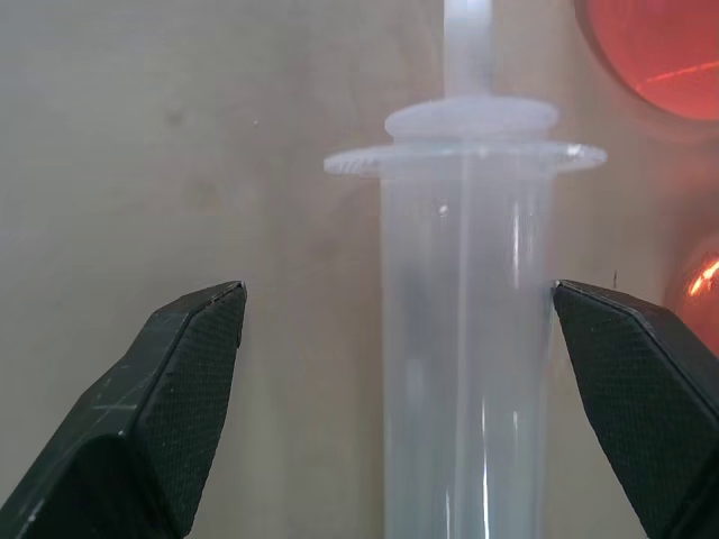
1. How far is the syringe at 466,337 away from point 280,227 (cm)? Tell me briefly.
Straight-line distance, the syringe at 466,337 to point 280,227: 5.2 cm.
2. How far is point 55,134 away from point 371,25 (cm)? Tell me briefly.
Straight-line distance, point 55,134 to point 371,25: 7.8 cm.
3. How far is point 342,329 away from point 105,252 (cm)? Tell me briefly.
Straight-line distance, point 342,329 to point 105,252: 5.9 cm.
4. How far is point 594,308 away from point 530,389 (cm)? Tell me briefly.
Straight-line distance, point 594,308 to point 530,389: 3.0 cm.
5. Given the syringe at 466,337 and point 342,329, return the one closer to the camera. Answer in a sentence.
Checking the syringe at 466,337 against point 342,329, the one with less depth is the syringe at 466,337.
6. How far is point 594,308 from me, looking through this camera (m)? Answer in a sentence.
In camera coordinates, point 594,308 has a depth of 0.083 m.
